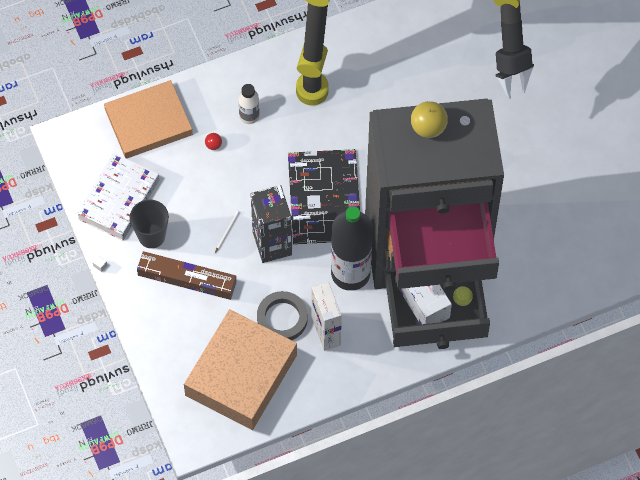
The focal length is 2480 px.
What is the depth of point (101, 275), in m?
5.527
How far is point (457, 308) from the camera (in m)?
5.476
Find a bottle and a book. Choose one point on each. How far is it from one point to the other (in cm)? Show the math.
Bottle: at (351, 249), depth ≈ 531.3 cm
Book: at (321, 192), depth ≈ 560.5 cm
Gap across the image ≈ 14.3 cm
Depth gap = 560.5 - 531.3 = 29.2 cm
Distance = √(gap across the image² + depth gap²) = √(14.3² + 29.2²) = 32.5 cm
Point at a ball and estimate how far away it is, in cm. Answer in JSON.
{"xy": [462, 296], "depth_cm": 544.4}
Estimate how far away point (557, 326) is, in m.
5.479
